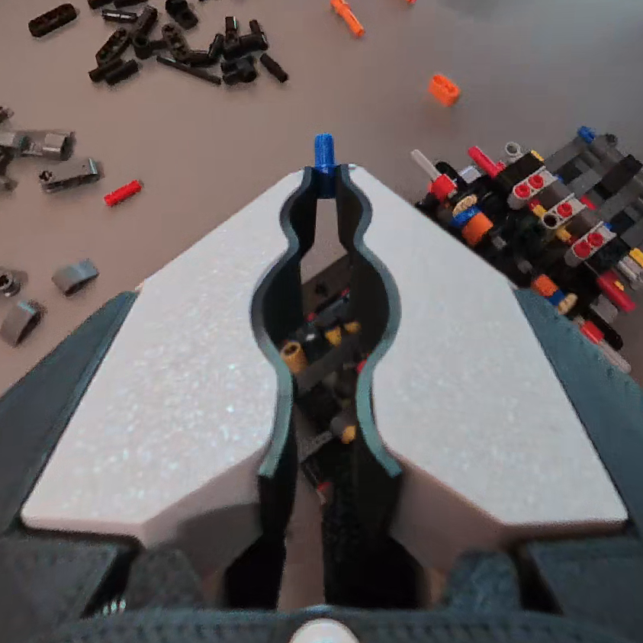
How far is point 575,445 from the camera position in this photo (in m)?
0.073

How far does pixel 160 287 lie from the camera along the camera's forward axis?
9.6cm

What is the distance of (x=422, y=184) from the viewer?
275mm

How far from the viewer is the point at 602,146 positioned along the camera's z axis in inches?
10.71

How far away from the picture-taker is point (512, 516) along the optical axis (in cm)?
6.7

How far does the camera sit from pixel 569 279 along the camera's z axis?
23.8cm
